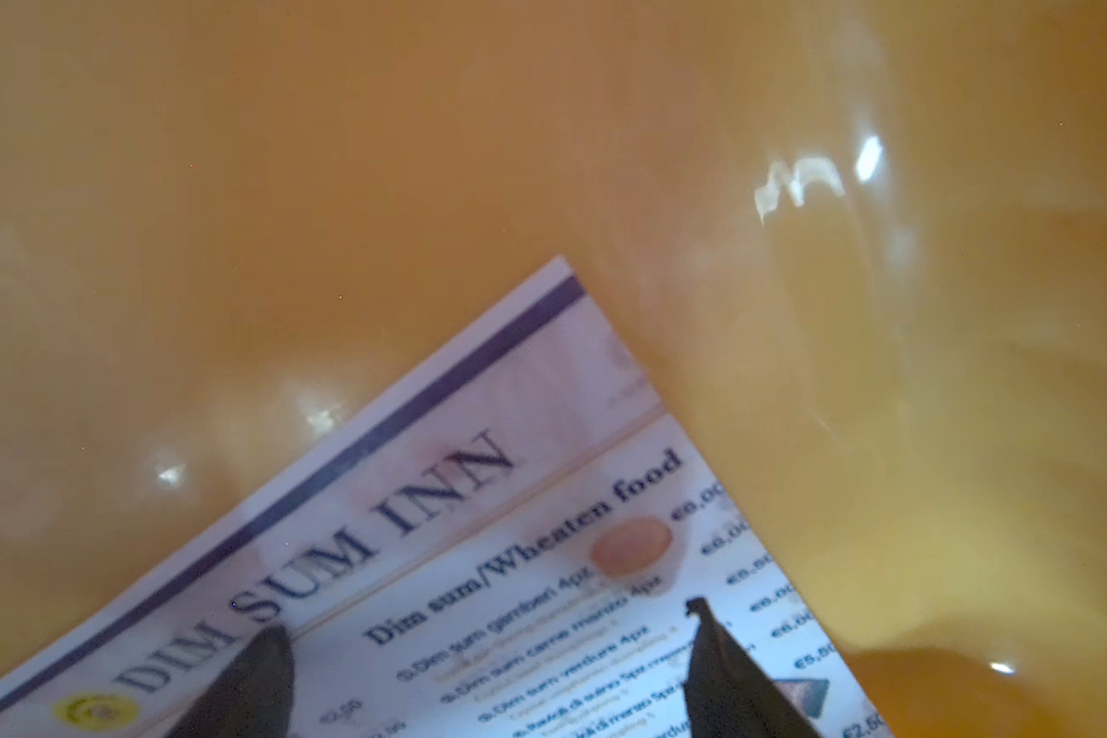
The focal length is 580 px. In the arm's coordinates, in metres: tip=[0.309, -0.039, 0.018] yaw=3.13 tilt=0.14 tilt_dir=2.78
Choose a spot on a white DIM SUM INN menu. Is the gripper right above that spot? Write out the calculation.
White DIM SUM INN menu: at (478, 554)
Going straight down, the gripper lands at: (487, 624)
Error right in the picture: about -0.002 m
Error up in the picture: about 0.018 m
Picture right, in the arm's axes = (cos(yaw), sin(yaw)) = (cos(3.13), sin(3.13)) = (-1.000, 0.012)
Picture up, in the arm's axes = (-sin(yaw), cos(yaw)) = (-0.012, -1.000)
Move = error right * picture right + error up * picture up = -0.002 * (-1.000, 0.012) + 0.018 * (-0.012, -1.000) = (0.002, -0.018) m
New position = tip + move = (0.309, -0.039) + (0.002, -0.018) = (0.311, -0.057) m
Length of the move = sqrt(0.002^2 + (-0.018)^2) = 0.018 m
Lined up (within 0.02 m)? 0.018 < 0.02, so yes
